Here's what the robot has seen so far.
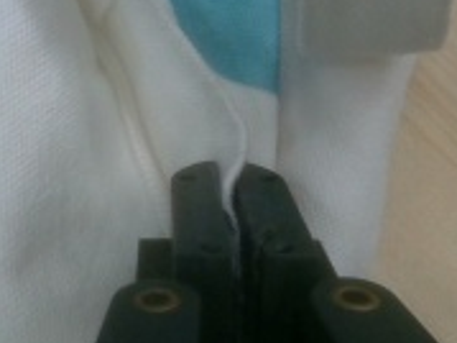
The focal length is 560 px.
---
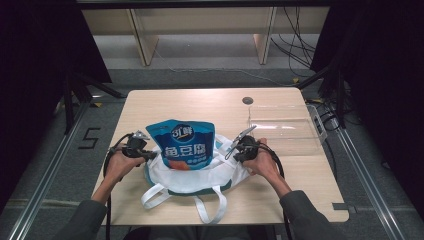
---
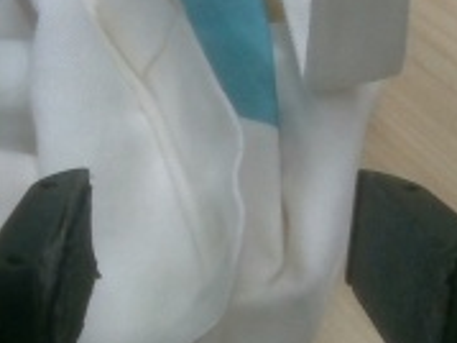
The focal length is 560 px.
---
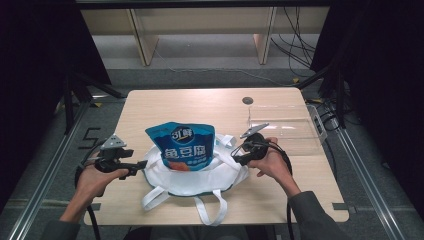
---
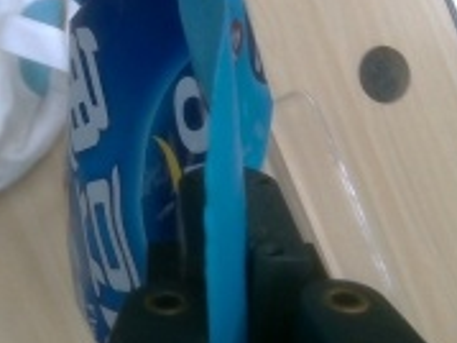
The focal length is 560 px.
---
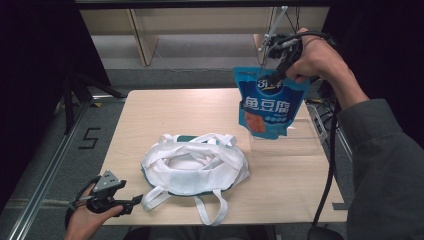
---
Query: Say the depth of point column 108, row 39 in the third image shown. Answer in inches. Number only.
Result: 5.4
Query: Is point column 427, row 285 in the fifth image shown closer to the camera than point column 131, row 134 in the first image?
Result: No.
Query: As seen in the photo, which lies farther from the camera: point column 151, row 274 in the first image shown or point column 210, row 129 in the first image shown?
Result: point column 210, row 129 in the first image shown
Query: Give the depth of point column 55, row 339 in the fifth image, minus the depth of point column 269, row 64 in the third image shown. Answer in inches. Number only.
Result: 9.6
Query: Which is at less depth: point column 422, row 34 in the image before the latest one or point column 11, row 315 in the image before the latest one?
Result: point column 11, row 315 in the image before the latest one
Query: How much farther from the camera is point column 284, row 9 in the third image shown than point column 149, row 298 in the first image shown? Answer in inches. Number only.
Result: 3.7
